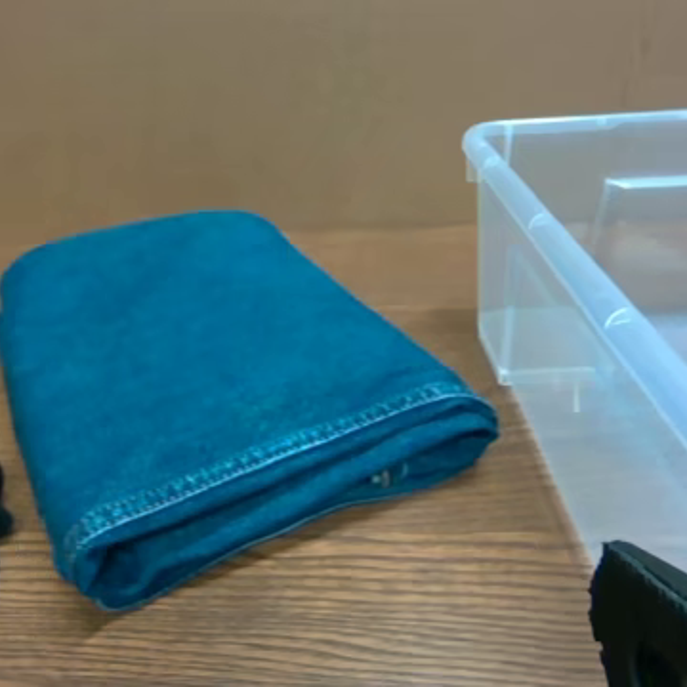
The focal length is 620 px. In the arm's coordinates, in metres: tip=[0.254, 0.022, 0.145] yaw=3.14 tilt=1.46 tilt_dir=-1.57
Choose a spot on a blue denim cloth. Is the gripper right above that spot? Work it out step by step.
Blue denim cloth: pixel (233, 409)
Going straight down, the gripper lands: below the image
Error right in the image ~ -0.033 m
Error up in the image ~ 0.168 m
Image right, in the arm's axes = (cos(yaw), sin(yaw)) = (cos(3.14), sin(3.14)) = (-1.000, 0.002)
Image up, in the arm's axes = (-sin(yaw), cos(yaw)) = (-0.002, -1.000)
Move = error right * image right + error up * image up = -0.033 * (-1.000, 0.002) + 0.168 * (-0.002, -1.000) = (0.033, -0.168) m
Goal = tip + move = (0.254, 0.022) + (0.033, -0.168) = (0.287, -0.146) m
Length of the move = sqrt(0.033**2 + (-0.168)**2) = 0.171 m
Lined up (within 0.02 m)? 0.171 >= 0.02, so no
